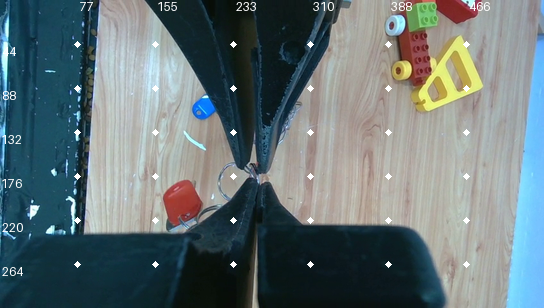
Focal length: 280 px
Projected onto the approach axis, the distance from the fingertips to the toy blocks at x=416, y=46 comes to 0.278 m.
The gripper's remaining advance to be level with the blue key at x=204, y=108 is 0.167 m.
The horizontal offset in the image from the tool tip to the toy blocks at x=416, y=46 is 0.211 m to the right.
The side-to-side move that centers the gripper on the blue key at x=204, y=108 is 0.072 m to the left.
